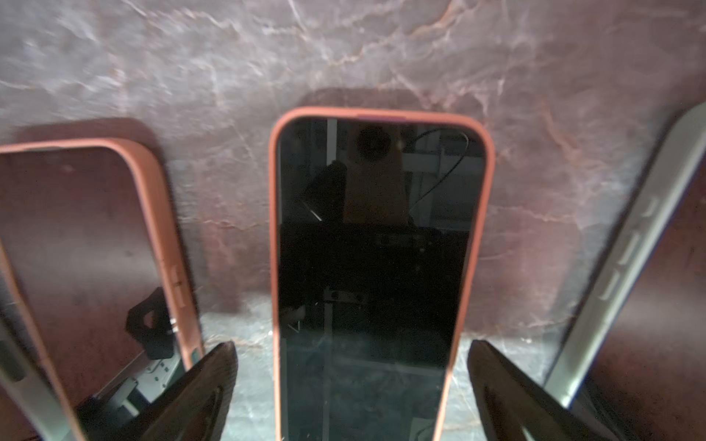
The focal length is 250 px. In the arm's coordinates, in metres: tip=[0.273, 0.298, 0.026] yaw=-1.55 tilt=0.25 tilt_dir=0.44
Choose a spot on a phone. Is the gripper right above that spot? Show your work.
Phone: at (381, 179)
Where the gripper would land: (352, 335)
Offset right in the image ≈ 0.010 m
Offset up in the image ≈ 0.063 m
Image right, in the arm's axes = (cos(yaw), sin(yaw)) = (cos(-1.55), sin(-1.55)) = (0.021, -1.000)
Image up, in the arm's axes = (-sin(yaw), cos(yaw)) = (1.000, 0.021)
Move = offset right · image right + offset up · image up = 0.010 · (0.021, -1.000) + 0.063 · (1.000, 0.021) = (0.063, -0.009) m
New position = tip + move = (0.273, 0.298) + (0.063, -0.009) = (0.336, 0.289) m
Length of the move = √(0.063² + (-0.009)²) = 0.064 m
Lined up (within 0.02 m)? 0.064 ≥ 0.02, so no
